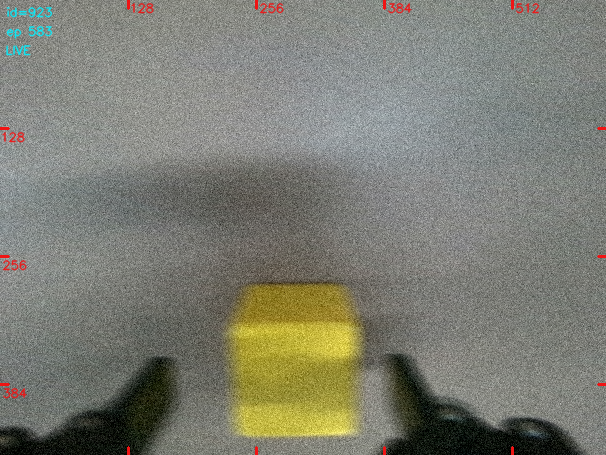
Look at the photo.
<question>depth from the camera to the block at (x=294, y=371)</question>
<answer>It's roughly 14.6 centimeters from the lens.</answer>
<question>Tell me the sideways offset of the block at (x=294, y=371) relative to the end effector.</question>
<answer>0.6 centimeters right.</answer>
